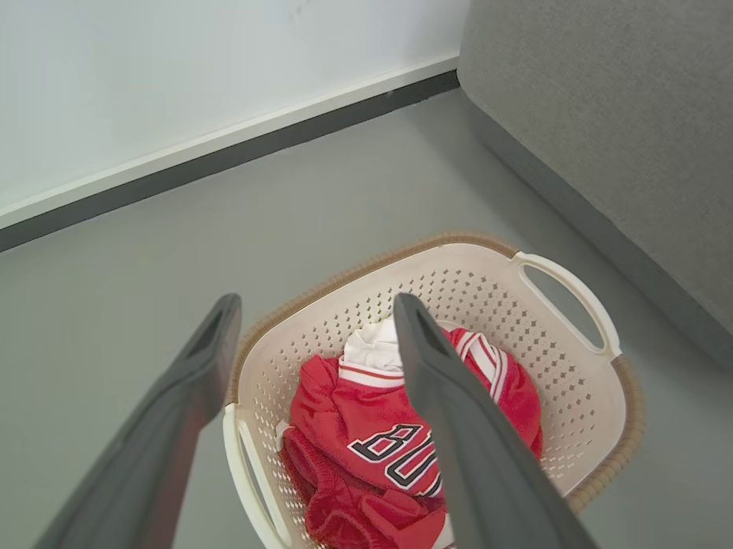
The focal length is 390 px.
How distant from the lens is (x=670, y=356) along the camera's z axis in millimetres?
474

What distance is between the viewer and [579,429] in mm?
343

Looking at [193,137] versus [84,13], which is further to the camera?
[193,137]

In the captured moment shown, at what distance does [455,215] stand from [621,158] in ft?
0.71

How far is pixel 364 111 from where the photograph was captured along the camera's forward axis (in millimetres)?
682

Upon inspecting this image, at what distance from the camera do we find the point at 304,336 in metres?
0.36

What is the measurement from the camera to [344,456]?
1.021ft

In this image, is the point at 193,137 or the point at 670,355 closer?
the point at 670,355

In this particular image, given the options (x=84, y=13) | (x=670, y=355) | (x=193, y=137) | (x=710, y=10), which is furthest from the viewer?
(x=193, y=137)

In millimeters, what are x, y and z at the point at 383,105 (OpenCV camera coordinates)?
(28, -301, 693)

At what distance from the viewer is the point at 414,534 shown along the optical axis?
0.27 m

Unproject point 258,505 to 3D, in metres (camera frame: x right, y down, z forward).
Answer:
(-0.071, 0.153, 0.233)

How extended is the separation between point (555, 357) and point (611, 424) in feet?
0.25

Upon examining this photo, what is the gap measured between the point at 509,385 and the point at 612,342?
0.11 meters

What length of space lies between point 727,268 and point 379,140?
484 mm

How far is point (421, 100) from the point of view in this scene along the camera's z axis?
0.73 m

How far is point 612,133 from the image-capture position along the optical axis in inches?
15.77

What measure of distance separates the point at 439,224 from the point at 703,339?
0.32 metres

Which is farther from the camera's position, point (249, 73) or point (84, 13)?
point (249, 73)

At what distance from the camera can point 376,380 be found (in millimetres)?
372

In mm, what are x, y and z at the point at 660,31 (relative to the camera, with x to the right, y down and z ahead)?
(243, -201, 339)

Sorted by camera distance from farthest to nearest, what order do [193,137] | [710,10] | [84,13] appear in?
[193,137]
[84,13]
[710,10]

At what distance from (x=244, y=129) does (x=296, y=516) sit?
1.746ft
